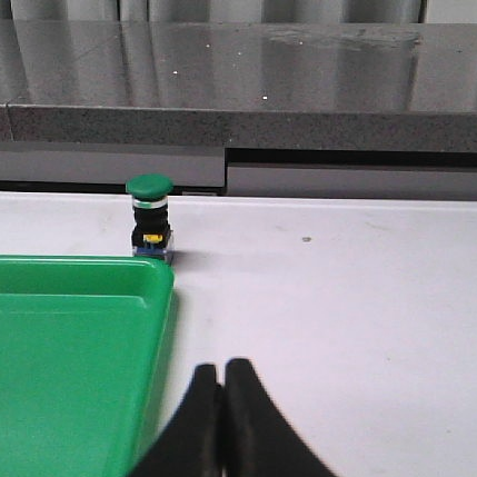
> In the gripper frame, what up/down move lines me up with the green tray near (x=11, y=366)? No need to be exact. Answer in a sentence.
Move the gripper 0.13 m down.
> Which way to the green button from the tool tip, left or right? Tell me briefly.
Looks like left.
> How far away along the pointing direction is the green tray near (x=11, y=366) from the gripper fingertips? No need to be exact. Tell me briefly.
0.22 m more.
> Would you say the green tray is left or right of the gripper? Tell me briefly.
Left, as far as I can tell.
